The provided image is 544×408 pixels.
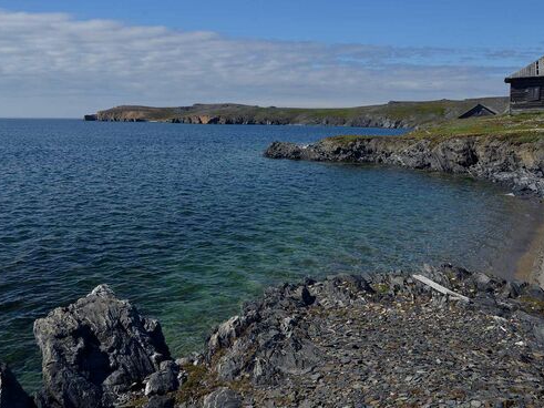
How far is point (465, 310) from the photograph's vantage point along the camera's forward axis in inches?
904

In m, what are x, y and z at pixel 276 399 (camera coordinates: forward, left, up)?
(16.05, -0.13, -6.35)

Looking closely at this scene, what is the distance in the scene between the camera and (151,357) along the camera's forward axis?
19371 mm

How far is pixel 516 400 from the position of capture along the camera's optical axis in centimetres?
1459

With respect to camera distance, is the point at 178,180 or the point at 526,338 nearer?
the point at 526,338

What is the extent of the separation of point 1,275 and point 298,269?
19.1m

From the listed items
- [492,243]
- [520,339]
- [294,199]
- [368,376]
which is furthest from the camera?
[294,199]

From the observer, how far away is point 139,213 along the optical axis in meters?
49.6

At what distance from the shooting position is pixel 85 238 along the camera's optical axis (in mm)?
38768

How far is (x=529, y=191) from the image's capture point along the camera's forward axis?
63.6m

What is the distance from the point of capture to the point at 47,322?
757 inches

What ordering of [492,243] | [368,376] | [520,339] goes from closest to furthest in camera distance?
[368,376] < [520,339] < [492,243]

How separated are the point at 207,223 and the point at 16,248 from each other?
16.9m

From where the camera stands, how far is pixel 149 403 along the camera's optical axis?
55.0 feet

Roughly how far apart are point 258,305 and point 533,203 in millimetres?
43950

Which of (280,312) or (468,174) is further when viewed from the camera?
(468,174)

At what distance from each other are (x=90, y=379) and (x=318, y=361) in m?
8.43

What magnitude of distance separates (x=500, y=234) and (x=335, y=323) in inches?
1087

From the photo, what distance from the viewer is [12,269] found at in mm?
31003

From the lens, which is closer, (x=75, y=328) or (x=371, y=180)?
(x=75, y=328)

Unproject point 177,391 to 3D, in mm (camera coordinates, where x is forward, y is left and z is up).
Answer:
(17624, 3399, -6771)

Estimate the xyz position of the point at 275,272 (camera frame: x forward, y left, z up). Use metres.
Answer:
(33.32, -0.20, -4.59)

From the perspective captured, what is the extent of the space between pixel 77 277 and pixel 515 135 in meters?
69.5
